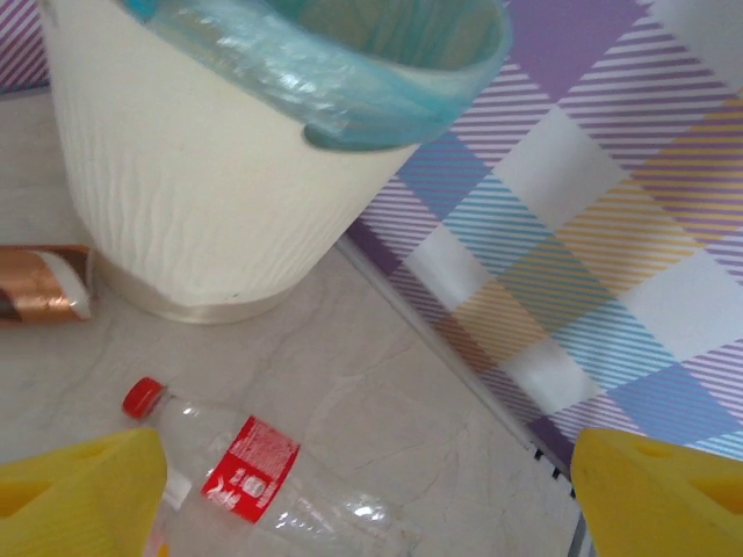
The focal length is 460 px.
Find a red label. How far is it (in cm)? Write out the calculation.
Pixel: (249, 476)
Opposite edges: (226, 453), (279, 488)
Span in pixels = √((279 − 226)² + (488 − 453)²) = 64 px
True span ≈ 4.4 cm
Depth = focal length × true span / span in pixels = 460 × 4.4 / 64 = 31.6 cm
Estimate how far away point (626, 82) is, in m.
0.359
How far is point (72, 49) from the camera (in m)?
0.211
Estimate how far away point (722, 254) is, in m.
0.377
